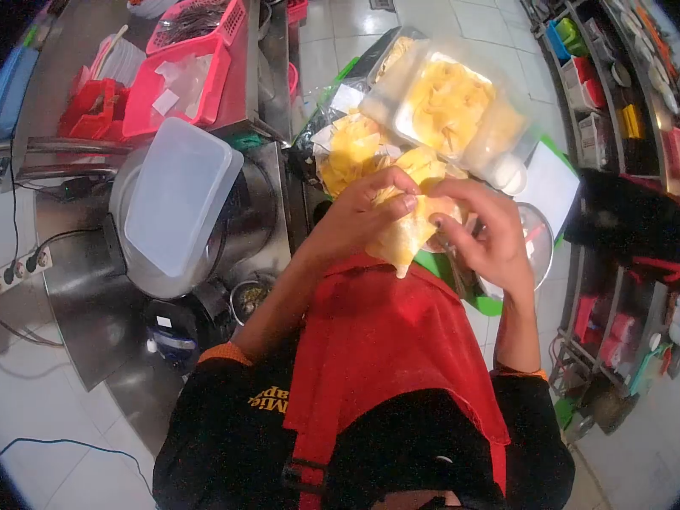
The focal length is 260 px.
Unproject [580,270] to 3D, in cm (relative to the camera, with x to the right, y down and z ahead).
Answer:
(160.8, 8.0, 118.5)

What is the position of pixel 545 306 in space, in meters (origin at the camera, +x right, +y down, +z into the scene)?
(1.586, 0.383, 1.525)

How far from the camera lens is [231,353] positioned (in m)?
0.32

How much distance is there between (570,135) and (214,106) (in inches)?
76.71

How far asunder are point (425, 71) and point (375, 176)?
36.2 centimetres

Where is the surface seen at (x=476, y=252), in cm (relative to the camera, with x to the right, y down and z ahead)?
(13.5, -0.3, 23.4)

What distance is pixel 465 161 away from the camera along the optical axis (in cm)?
45.1

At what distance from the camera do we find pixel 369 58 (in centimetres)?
47.7

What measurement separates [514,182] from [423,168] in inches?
14.93

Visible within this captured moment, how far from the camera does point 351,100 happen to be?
0.52m

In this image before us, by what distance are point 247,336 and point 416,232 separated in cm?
25.6

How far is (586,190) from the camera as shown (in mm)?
1032

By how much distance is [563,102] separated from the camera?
1.04 m

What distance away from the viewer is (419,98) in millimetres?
432

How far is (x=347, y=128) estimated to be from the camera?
510 mm

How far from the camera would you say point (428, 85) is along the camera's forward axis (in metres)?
0.42
